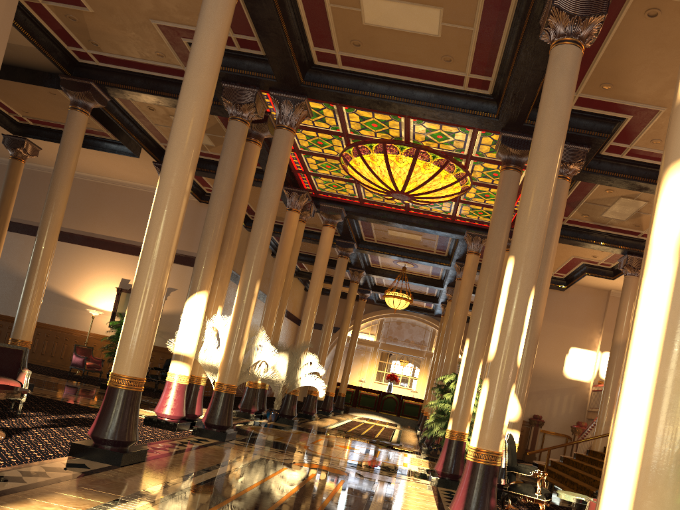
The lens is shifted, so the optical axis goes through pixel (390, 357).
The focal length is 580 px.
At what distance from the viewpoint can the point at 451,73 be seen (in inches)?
341

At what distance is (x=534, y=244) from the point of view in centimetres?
606

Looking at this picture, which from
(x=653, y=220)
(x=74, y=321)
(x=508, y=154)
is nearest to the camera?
(x=653, y=220)

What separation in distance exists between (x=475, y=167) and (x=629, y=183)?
120 inches

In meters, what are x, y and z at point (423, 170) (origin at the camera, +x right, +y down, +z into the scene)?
(0.71, -3.78, 11.69)

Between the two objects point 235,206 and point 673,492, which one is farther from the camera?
point 235,206

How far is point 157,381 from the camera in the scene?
55.4 feet

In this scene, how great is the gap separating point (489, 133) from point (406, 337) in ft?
70.0

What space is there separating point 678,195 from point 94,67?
471 inches

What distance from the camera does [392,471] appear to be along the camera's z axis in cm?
999

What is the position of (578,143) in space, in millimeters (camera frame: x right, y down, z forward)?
(3103, -3503, 9417)

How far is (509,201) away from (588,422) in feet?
39.5

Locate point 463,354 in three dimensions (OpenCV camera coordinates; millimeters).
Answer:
(1292, -48, 9522)

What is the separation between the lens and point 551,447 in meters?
12.2

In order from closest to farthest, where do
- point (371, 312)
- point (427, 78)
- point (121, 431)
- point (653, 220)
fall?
point (653, 220)
point (121, 431)
point (427, 78)
point (371, 312)

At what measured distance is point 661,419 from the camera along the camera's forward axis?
1.91m

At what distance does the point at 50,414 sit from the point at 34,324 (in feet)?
10.0

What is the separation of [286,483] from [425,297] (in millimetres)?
20802

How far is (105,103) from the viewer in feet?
37.0

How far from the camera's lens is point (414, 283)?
2355cm

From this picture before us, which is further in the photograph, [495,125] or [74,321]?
[74,321]

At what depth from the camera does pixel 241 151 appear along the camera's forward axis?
9952 millimetres
